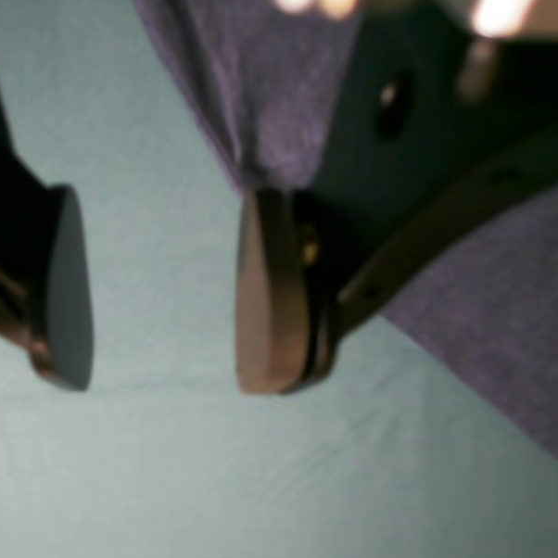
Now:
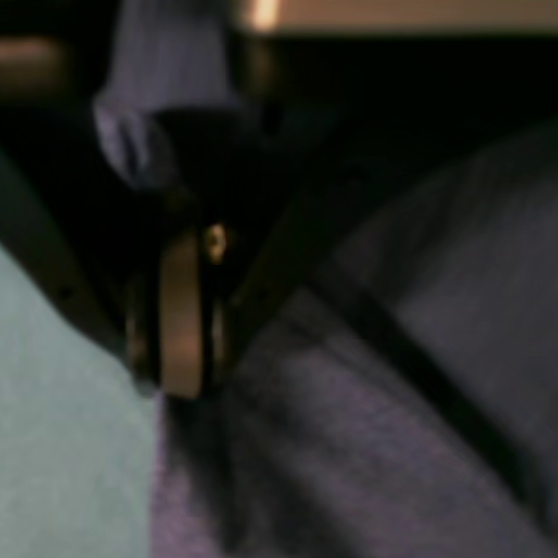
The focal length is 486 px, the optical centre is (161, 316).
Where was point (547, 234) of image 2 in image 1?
out of view
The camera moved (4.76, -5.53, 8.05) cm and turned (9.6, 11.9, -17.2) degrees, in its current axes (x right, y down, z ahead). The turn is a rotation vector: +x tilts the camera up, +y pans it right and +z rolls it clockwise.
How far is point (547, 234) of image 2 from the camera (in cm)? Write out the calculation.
Same point in image 1: out of view, so can't triangulate
Estimated depth ≈ 14.0 cm
